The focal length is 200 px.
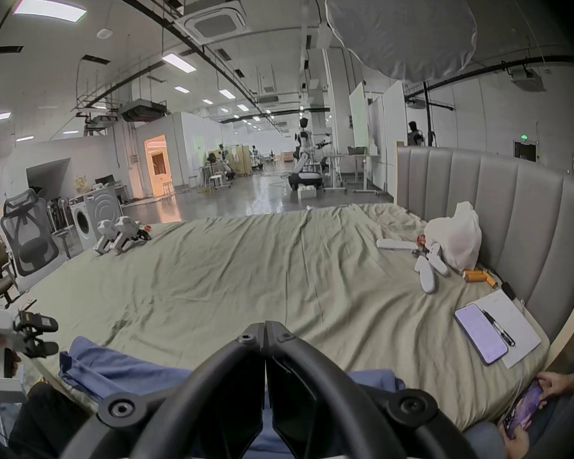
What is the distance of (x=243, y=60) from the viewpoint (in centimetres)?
570.0

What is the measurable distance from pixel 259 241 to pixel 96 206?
2.637 metres

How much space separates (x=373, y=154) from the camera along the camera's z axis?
342.4 centimetres

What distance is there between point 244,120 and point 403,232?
24.633 ft

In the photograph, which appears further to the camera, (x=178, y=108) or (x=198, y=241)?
(x=178, y=108)

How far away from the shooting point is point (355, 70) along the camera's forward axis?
15.282ft

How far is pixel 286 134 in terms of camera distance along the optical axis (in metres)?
6.836

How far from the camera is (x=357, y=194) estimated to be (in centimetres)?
362.8

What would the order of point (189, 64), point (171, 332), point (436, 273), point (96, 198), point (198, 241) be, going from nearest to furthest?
point (171, 332) < point (436, 273) < point (198, 241) < point (96, 198) < point (189, 64)

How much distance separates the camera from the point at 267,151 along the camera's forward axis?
7.056 meters

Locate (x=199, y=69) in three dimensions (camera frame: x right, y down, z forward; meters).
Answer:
(-2.803, -5.464, 5.114)

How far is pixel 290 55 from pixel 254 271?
25.793 feet

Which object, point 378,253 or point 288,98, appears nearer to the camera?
point 378,253

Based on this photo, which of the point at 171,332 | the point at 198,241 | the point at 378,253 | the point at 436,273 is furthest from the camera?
the point at 198,241

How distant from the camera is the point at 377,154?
341.7 cm

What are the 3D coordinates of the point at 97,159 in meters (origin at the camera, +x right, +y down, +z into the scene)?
(-6.594, -2.570, 4.812)

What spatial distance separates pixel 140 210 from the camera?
459.5 centimetres

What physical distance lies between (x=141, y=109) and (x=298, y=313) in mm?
7716

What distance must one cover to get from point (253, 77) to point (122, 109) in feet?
16.271

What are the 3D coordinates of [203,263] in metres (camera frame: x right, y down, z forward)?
(-0.295, 0.119, 0.672)

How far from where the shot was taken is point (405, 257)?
1.966 ft

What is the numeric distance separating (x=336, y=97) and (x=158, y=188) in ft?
22.168

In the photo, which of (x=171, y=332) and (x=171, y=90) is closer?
(x=171, y=332)
